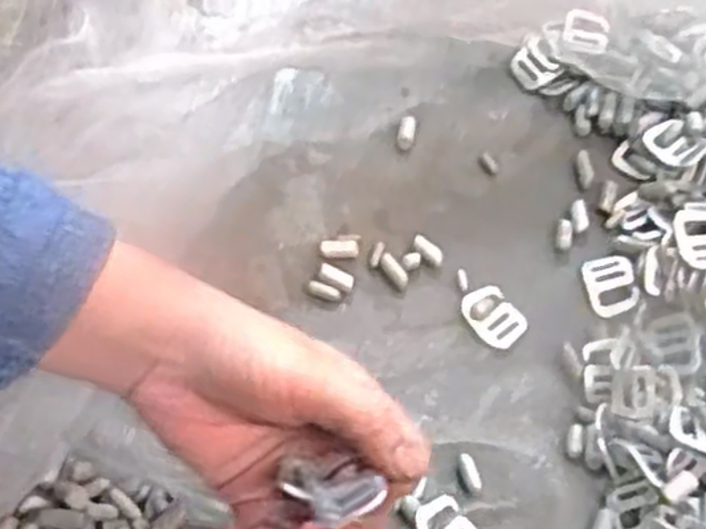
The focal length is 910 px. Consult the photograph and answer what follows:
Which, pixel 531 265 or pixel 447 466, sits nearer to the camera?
pixel 447 466

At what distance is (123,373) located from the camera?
13.29 inches

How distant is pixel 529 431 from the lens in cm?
44.6

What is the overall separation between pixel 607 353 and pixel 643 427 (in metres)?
0.041

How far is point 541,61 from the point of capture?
1.784 ft

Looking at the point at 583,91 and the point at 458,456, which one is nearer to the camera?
the point at 458,456

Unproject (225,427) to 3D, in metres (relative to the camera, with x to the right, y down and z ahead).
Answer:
(-0.049, 0.063, 0.351)

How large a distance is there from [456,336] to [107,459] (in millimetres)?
183

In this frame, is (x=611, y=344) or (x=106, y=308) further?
(x=611, y=344)

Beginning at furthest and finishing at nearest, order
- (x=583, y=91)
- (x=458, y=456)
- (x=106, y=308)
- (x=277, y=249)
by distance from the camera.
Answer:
(x=583, y=91) > (x=277, y=249) > (x=458, y=456) > (x=106, y=308)

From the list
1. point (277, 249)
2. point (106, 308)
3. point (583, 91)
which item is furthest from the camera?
point (583, 91)

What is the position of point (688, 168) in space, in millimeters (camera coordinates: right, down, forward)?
(185, -53, 506)

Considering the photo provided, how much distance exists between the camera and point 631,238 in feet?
1.652

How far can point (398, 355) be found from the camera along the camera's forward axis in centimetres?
45.4

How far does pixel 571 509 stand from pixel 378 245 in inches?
6.57

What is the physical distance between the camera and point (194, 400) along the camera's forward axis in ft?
1.118

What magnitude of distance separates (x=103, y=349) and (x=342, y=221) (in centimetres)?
19.2

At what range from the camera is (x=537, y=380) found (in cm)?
45.9

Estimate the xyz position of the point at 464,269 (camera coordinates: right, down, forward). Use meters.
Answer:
(0.060, 0.003, 0.495)

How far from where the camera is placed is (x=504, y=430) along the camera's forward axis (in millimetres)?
445

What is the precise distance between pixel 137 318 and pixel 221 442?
2.37 inches

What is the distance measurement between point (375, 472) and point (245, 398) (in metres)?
0.054

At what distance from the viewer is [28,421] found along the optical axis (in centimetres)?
39.5
